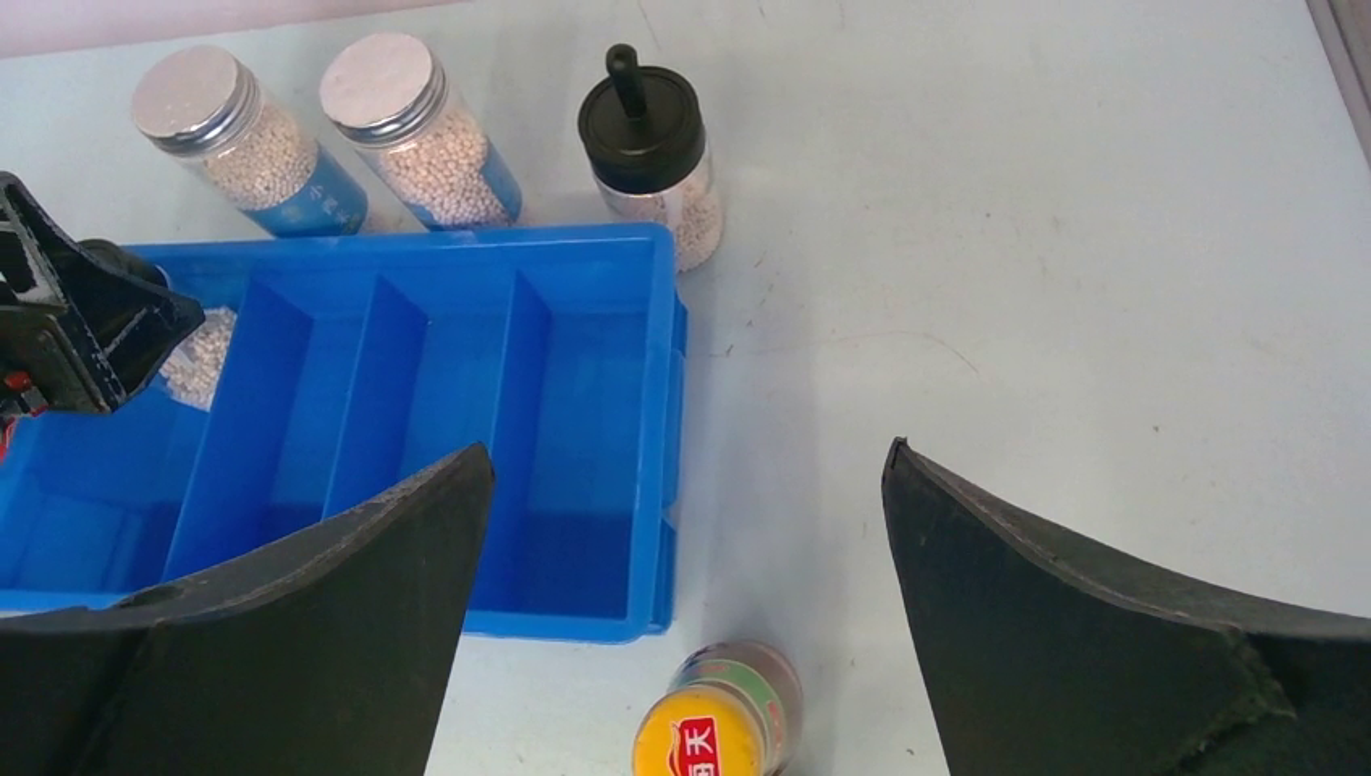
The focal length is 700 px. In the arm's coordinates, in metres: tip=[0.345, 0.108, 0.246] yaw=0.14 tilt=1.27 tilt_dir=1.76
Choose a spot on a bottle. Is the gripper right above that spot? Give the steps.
Bottle: pixel (207, 113)
Going straight down, the gripper lands at: (762, 579)
Gap right in the picture ≈ -0.243 m
Gap up in the picture ≈ 0.203 m
Picture right, in the arm's axes = (cos(yaw), sin(yaw)) = (cos(0.14), sin(0.14)) = (0.990, 0.140)
Picture up, in the arm's axes = (-sin(yaw), cos(yaw)) = (-0.140, 0.990)
Move = gap right · picture right + gap up · picture up = -0.243 · (0.990, 0.140) + 0.203 · (-0.140, 0.990) = (-0.269, 0.167) m
Goal = tip + move = (0.345, 0.108) + (-0.269, 0.167) = (0.076, 0.275) m
Length of the move = √((-0.269)² + 0.167²) = 0.317 m
Lined up (within 0.02 m)? 0.317 ≥ 0.02, so no
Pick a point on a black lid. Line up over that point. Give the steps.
Black lid: pixel (641, 122)
Going straight down, the gripper lands at: (762, 579)
Gap right in the picture ≈ -0.042 m
Gap up in the picture ≈ 0.204 m
Picture right, in the arm's axes = (cos(yaw), sin(yaw)) = (cos(0.14), sin(0.14)) = (0.990, 0.140)
Picture up, in the arm's axes = (-sin(yaw), cos(yaw)) = (-0.140, 0.990)
Move = gap right · picture right + gap up · picture up = -0.042 · (0.990, 0.140) + 0.204 · (-0.140, 0.990) = (-0.070, 0.196) m
Goal = tip + move = (0.345, 0.108) + (-0.070, 0.196) = (0.275, 0.304) m
Length of the move = √((-0.070)² + 0.196²) = 0.208 m
Already lined up (within 0.02 m)? 0.208 ≥ 0.02, so no
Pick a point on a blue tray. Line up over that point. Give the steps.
Blue tray: pixel (426, 343)
Going straight down, the gripper lands at: (762, 579)
Gap right in the picture ≈ -0.203 m
Gap up in the picture ≈ 0.146 m
Picture right, in the arm's axes = (cos(yaw), sin(yaw)) = (cos(0.14), sin(0.14)) = (0.990, 0.140)
Picture up, in the arm's axes = (-sin(yaw), cos(yaw)) = (-0.140, 0.990)
Move = gap right · picture right + gap up · picture up = -0.203 · (0.990, 0.140) + 0.146 · (-0.140, 0.990) = (-0.221, 0.116) m
Goal = tip + move = (0.345, 0.108) + (-0.221, 0.116) = (0.124, 0.224) m
Length of the move = √((-0.221)² + 0.116²) = 0.250 m
Already lined up (within 0.02 m)? 0.250 ≥ 0.02, so no
